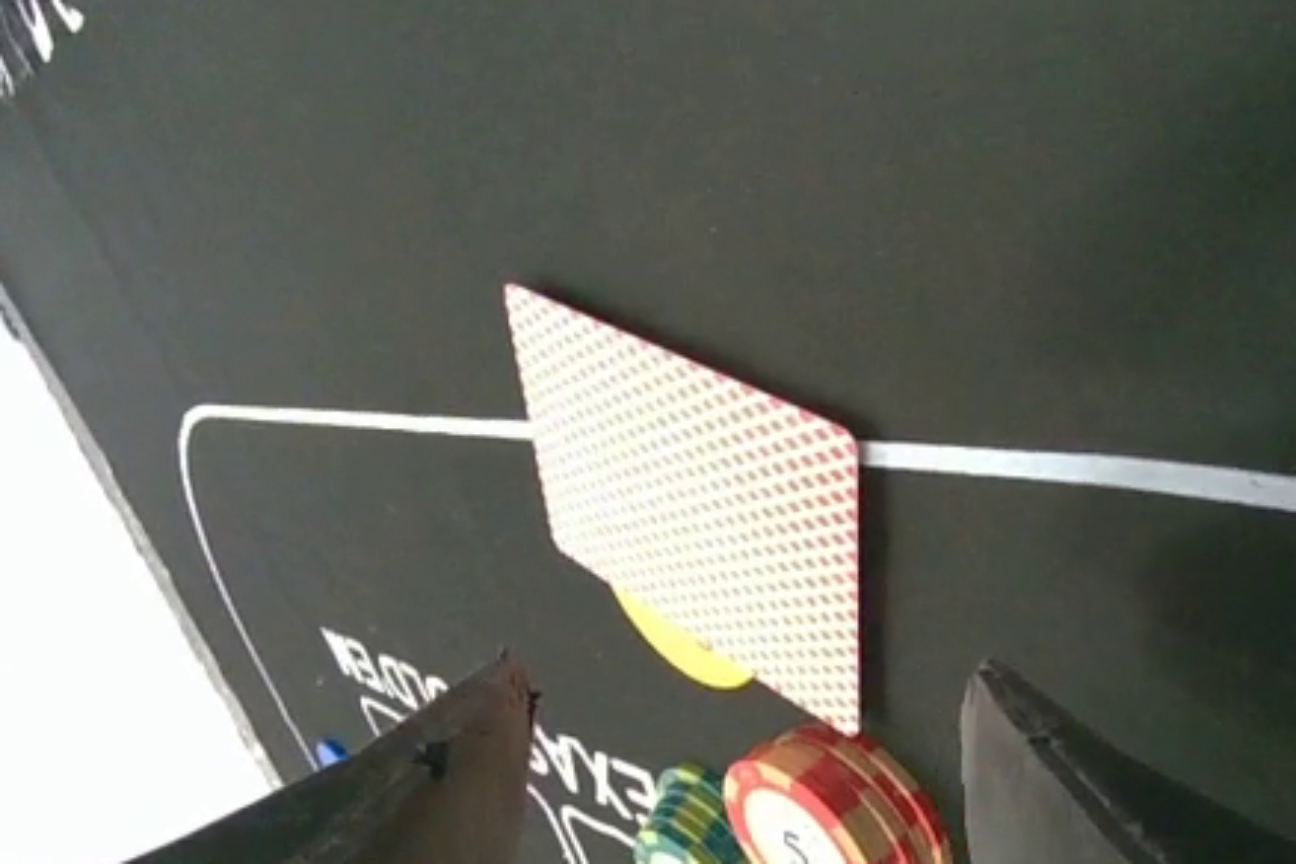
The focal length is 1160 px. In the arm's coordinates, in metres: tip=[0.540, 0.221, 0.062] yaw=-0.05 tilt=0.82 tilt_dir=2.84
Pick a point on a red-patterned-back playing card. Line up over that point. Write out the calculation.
Red-patterned-back playing card: pixel (702, 495)
Going straight down, the gripper lands at: (938, 553)
Gap right in the image ~ -0.047 m
Gap up in the image ~ -0.013 m (measured parallel to the ground, though from here the point appears above the landing spot)
Image right, in the arm's axes = (cos(yaw), sin(yaw)) = (cos(-0.05), sin(-0.05)) = (0.999, -0.050)
Image up, in the arm's axes = (-sin(yaw), cos(yaw)) = (0.050, 0.999)
Move = gap right * image right + gap up * image up = -0.047 * (0.999, -0.050) + (-0.013) * (0.050, 0.999) = (-0.048, -0.011) m
Target = tip + move = (0.540, 0.221) + (-0.048, -0.011) = (0.492, 0.210) m
Length of the move = sqrt((-0.048)**2 + (-0.011)**2) = 0.049 m
Already lined up (within 0.02 m)? 0.049 >= 0.02, so no
